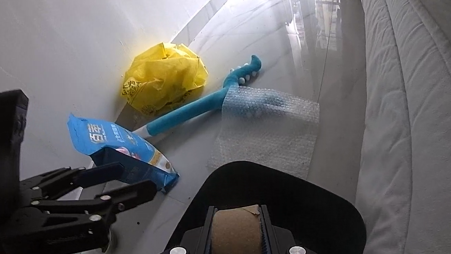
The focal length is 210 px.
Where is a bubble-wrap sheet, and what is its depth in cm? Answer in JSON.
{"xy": [269, 127], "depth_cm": 61.8}
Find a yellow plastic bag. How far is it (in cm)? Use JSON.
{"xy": [161, 76], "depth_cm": 70.4}
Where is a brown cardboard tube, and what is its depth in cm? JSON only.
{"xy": [236, 229], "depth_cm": 9.2}
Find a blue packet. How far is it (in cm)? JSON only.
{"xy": [101, 140], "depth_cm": 46.2}
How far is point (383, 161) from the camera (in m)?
0.183
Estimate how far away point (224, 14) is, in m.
1.062
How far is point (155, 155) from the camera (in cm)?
60.0
